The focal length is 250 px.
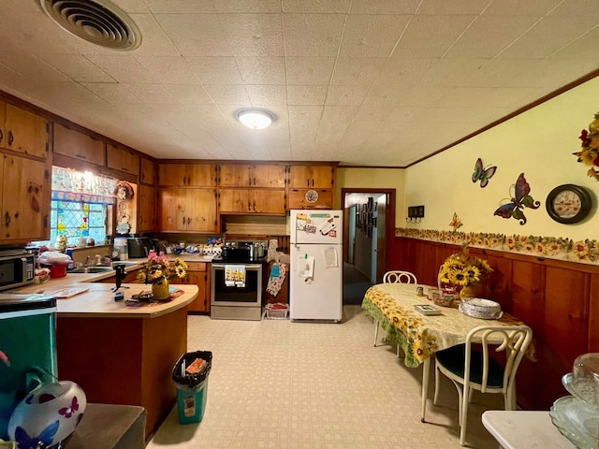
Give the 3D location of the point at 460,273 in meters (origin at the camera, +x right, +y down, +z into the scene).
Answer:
(1.42, 0.43, 2.23)

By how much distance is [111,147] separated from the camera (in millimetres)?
3168

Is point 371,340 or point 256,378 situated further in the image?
point 371,340

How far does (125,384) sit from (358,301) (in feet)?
12.1

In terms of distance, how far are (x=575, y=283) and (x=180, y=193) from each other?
4605 millimetres

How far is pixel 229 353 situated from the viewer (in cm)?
278

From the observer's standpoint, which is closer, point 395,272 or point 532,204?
point 532,204

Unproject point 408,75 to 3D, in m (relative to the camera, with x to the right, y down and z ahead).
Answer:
(0.71, -0.98, 1.66)

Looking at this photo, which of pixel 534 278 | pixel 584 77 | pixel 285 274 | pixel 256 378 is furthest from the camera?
pixel 285 274

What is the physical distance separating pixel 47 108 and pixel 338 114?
2.61 meters

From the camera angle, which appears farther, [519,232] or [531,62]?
[519,232]

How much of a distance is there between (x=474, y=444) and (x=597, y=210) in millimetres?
1712

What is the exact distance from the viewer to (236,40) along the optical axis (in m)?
1.37

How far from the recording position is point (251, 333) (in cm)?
326

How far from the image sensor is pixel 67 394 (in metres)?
0.73

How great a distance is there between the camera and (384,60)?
1.51 m

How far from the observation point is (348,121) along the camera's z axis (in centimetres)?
243

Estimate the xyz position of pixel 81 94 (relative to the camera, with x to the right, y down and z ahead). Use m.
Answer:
(-1.72, -1.02, 2.00)

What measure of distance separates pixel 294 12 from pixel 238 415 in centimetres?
257

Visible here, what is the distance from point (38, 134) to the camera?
2.25 metres

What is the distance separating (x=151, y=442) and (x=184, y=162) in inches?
142

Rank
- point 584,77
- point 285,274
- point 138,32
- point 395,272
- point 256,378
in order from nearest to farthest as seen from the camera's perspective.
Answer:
point 138,32 < point 584,77 < point 256,378 < point 395,272 < point 285,274

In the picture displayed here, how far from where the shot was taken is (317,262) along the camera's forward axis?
363 centimetres
